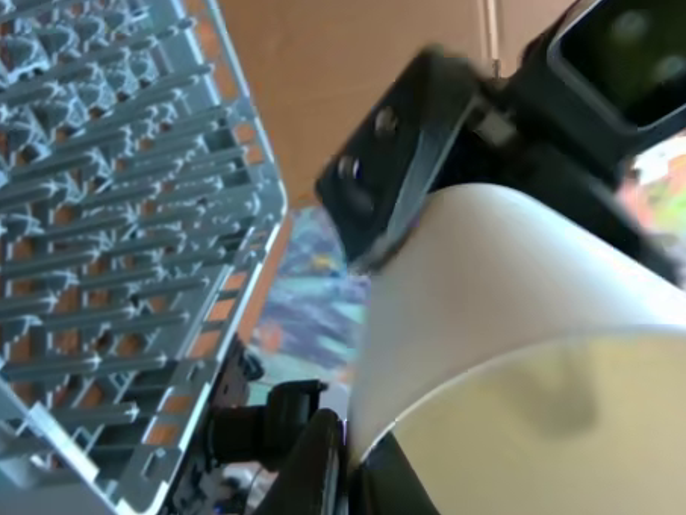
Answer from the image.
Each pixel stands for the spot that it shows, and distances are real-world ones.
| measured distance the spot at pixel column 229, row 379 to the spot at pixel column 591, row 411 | 0.51 m |
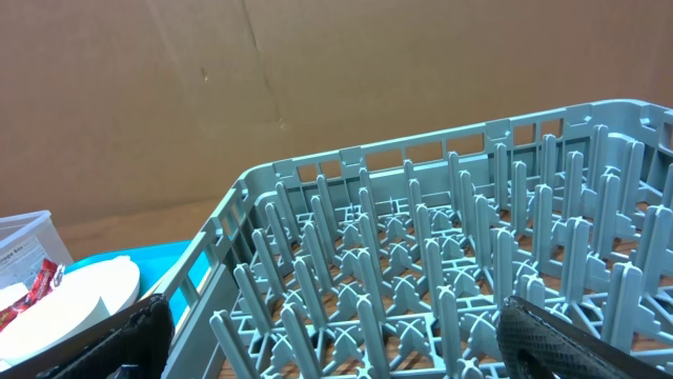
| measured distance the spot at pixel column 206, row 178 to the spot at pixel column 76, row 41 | 0.31 m |
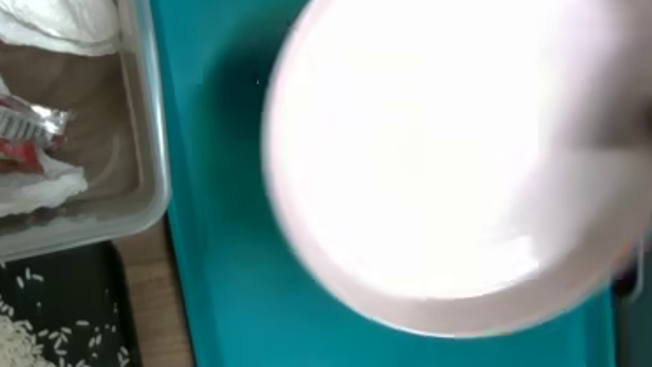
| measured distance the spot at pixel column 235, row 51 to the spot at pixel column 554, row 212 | 0.20 m |
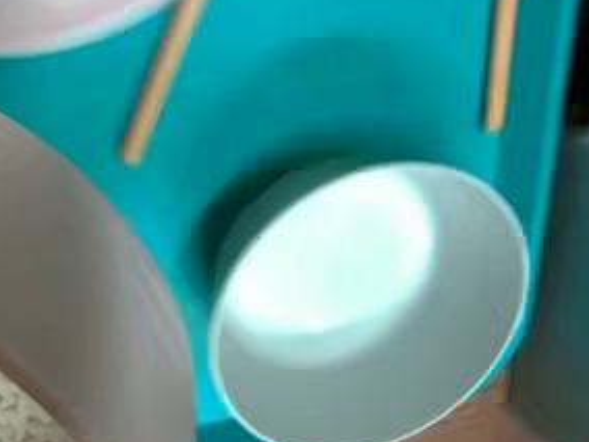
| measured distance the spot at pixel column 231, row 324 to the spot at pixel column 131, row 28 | 0.12 m |
